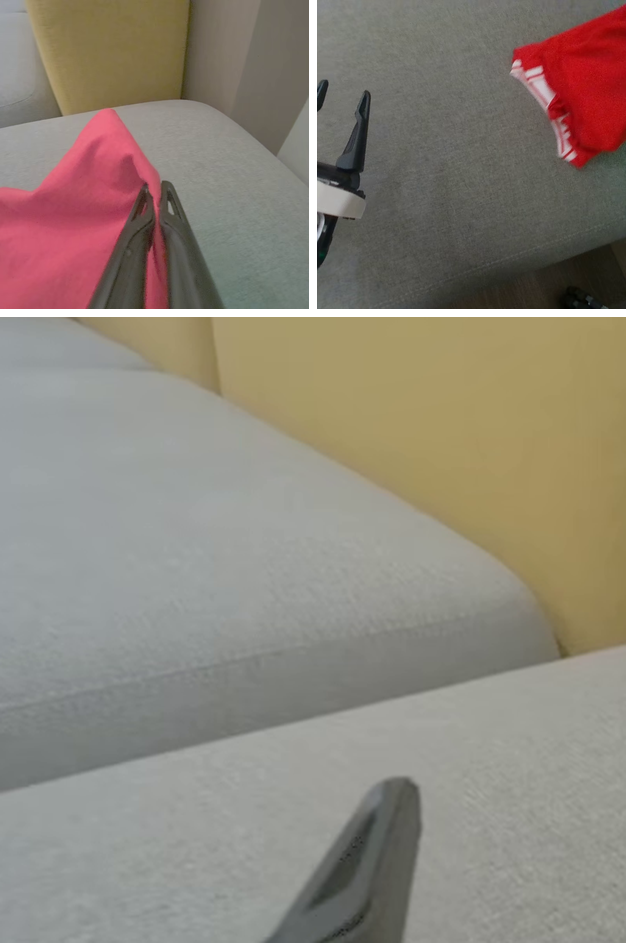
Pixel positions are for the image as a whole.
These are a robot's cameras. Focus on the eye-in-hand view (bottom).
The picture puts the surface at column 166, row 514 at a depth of 689 mm.
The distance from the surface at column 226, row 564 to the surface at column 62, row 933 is 379 mm.
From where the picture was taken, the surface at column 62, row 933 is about 259 mm away.
